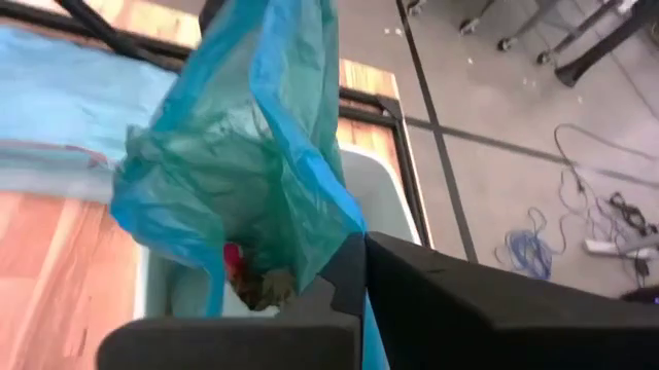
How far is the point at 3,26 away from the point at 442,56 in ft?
8.82

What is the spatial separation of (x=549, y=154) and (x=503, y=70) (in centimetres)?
90.0

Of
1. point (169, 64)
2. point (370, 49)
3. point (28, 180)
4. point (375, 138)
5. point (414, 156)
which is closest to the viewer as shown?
point (28, 180)

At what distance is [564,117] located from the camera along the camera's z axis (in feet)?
9.74

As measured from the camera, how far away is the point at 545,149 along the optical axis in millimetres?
2564

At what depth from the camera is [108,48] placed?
1.737 ft

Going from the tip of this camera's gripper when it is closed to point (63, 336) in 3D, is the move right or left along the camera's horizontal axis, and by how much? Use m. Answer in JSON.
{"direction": "left", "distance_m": 0.306}

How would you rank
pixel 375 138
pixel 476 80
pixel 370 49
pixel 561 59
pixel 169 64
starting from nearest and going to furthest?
pixel 169 64 < pixel 375 138 < pixel 370 49 < pixel 476 80 < pixel 561 59

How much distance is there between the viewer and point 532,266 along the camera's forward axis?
6.126 ft

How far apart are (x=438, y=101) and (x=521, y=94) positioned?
1.09m

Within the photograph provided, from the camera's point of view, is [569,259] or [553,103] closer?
[569,259]

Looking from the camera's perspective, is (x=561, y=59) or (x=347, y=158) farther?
(x=561, y=59)

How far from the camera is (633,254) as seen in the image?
7.475ft

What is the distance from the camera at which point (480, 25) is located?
10.630ft

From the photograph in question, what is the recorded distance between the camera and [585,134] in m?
2.97

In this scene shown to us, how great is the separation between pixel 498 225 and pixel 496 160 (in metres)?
0.53

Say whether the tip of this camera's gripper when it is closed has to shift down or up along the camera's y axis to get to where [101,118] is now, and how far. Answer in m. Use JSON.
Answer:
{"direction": "up", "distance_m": 0.117}

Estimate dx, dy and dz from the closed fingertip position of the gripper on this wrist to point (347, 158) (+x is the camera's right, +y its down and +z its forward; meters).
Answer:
(0.003, -0.042, 0.165)

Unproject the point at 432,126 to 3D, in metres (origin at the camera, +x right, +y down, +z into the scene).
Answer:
(0.652, -0.388, 2.134)

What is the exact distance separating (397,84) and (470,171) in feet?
2.40

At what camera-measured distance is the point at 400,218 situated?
25.4 cm

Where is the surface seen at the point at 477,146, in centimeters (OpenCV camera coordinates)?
(97.6, -27.4, 222.2)

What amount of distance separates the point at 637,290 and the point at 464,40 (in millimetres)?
2252

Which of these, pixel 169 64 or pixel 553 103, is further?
pixel 553 103

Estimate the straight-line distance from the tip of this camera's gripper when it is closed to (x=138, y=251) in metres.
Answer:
0.42

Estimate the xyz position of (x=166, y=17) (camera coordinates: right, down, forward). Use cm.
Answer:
(-32.0, -32.8, 63.8)

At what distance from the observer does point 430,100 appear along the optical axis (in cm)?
227.3
